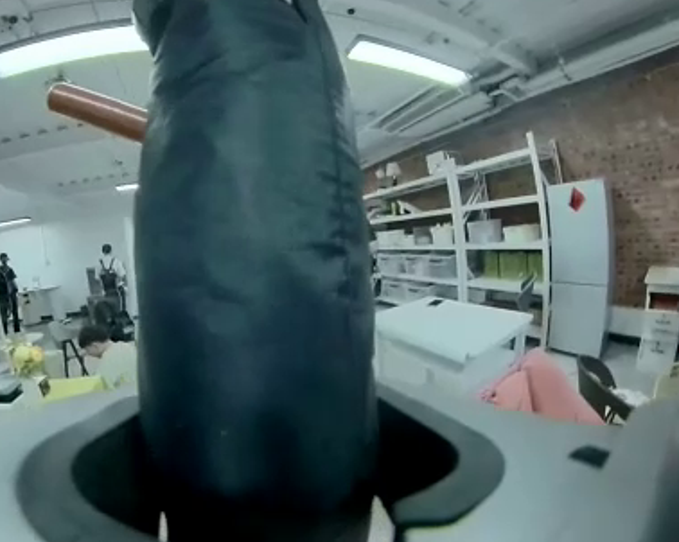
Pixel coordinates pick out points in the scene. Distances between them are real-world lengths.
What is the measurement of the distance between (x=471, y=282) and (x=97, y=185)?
5237 mm

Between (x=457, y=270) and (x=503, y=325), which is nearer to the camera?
(x=503, y=325)

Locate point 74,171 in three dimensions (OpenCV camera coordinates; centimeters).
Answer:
(-336.1, -129.9, 228.6)

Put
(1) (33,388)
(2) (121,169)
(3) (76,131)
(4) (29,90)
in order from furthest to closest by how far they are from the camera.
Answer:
(2) (121,169) → (3) (76,131) → (4) (29,90) → (1) (33,388)

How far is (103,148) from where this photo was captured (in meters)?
2.065

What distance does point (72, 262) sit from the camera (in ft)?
10.163

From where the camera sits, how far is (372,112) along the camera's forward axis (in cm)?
316.3

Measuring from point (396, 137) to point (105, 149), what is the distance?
397.1 cm

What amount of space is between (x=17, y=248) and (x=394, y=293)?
20.498ft

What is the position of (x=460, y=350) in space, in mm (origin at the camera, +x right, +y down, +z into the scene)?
(535, 345, 1186)

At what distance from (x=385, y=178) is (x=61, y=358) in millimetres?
4536

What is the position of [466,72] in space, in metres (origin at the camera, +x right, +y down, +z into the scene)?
(1.060, -1.467, 1.799)

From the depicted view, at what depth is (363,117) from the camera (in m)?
3.203

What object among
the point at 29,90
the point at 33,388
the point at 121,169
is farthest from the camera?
the point at 121,169

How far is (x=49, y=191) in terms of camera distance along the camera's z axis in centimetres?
234.4

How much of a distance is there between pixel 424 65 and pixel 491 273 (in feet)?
7.579

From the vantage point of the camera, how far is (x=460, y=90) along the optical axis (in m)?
2.421

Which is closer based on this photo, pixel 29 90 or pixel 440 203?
pixel 29 90

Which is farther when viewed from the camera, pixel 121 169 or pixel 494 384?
pixel 121 169

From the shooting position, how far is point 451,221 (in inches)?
138.82

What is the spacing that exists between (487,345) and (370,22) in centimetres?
205.5

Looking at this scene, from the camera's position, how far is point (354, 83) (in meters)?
2.358

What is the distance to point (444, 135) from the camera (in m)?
3.541
